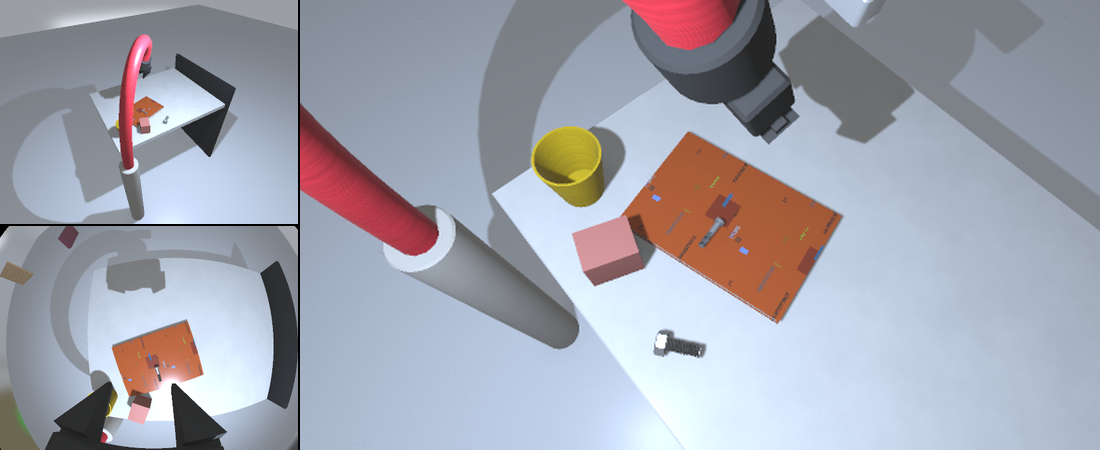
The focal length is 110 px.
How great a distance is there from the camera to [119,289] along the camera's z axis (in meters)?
0.352

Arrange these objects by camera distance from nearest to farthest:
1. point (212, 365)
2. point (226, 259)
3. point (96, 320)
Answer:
point (212, 365)
point (96, 320)
point (226, 259)

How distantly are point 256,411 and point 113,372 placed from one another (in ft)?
5.528

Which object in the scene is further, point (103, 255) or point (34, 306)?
point (34, 306)

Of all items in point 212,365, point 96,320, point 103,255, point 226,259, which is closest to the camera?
point 212,365

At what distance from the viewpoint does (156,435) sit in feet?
2.928

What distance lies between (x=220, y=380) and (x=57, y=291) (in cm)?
184.9

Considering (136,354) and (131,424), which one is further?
(131,424)

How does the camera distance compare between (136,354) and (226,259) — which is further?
(226,259)

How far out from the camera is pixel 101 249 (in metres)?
1.066

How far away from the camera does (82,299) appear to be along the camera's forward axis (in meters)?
1.050

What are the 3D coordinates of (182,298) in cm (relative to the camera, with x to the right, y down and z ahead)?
(9.9, -12.0, 32.6)

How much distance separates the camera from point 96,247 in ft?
3.551

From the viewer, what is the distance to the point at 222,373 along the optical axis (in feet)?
0.985

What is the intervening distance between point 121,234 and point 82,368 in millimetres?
1682

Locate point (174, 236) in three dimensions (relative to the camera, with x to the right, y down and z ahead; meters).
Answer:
(0.290, -1.193, 0.959)

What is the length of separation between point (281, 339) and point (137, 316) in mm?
573

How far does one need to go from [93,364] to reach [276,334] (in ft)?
2.397

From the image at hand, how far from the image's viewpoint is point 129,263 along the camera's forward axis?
1.161ft

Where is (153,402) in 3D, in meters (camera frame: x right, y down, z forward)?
(0.015, 0.203, 0.323)

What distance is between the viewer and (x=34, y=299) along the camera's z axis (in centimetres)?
122.2

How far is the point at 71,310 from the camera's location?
106.4cm

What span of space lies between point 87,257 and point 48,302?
33.01 inches
